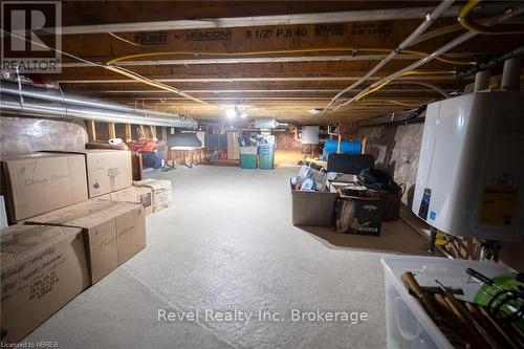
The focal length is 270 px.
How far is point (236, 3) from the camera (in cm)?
106.0
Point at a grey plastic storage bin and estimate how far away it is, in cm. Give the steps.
Location: (312, 208)
Endpoints: (292, 206), (333, 210)
Size in pixels = sqrt((333 - 292)^2 + (210 - 206)^2) = 41 px
Actual size ≈ 36.7 cm
Distance = focal length * actual size / size in pixels = 270 * 36.7 / 41 = 241.7 cm
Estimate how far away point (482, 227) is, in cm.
115.1
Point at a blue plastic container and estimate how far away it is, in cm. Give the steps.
Location: (344, 147)
Endpoints: (324, 146), (361, 148)
Size in pixels = sqrt((361 - 324)^2 + (148 - 146)^2) = 37 px
Actual size ≈ 59.3 cm
Distance = focal length * actual size / size in pixels = 270 * 59.3 / 37 = 432.7 cm
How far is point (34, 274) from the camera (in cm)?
123.4
